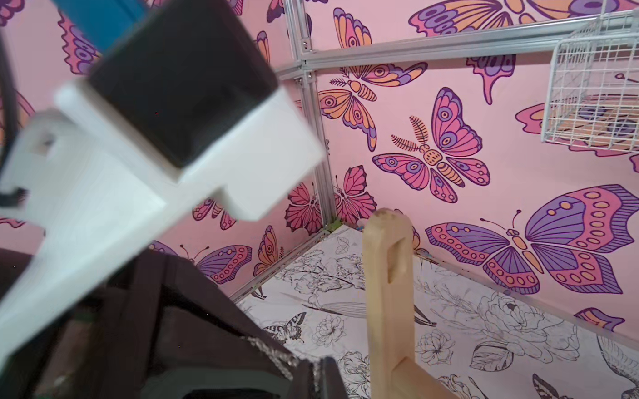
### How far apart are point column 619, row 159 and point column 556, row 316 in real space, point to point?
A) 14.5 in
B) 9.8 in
B) 9.8 in

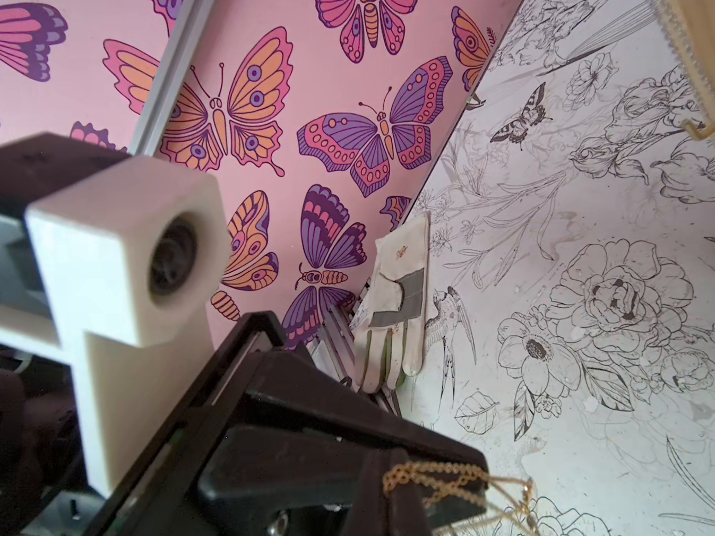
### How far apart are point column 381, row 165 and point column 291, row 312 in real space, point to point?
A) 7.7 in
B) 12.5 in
B) 12.5 in

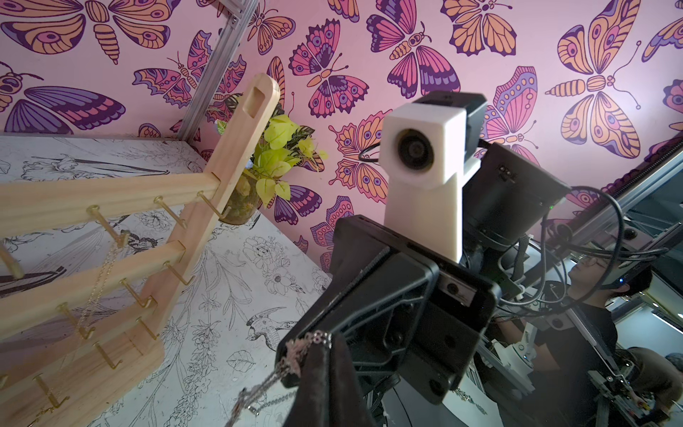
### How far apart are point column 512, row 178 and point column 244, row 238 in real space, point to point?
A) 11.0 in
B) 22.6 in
B) 22.6 in

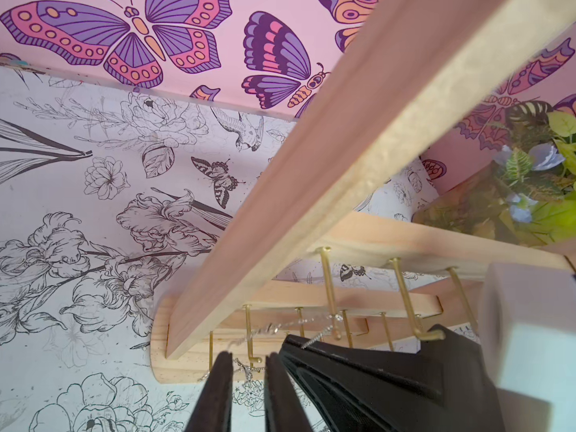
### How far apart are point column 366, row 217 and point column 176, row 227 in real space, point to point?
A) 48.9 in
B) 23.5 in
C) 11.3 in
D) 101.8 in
C) 11.3 in

